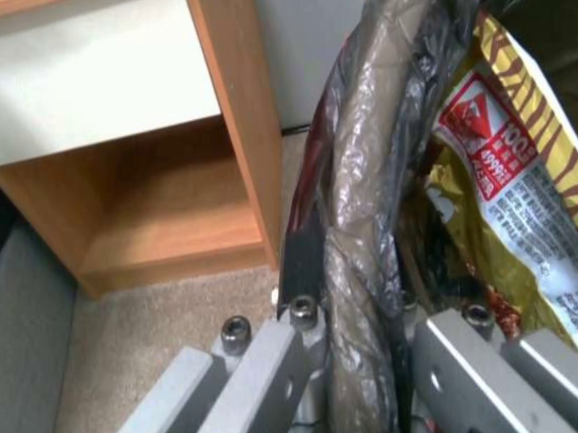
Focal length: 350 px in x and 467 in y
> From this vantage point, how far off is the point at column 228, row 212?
Looks like 69.3 centimetres.
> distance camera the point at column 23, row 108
44.4 centimetres from the camera.
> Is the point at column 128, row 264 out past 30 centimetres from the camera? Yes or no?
Yes
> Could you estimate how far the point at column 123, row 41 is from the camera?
It's about 38.8 centimetres away.
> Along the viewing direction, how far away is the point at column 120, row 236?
Depth: 72.1 centimetres.
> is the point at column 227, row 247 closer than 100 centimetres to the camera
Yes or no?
Yes
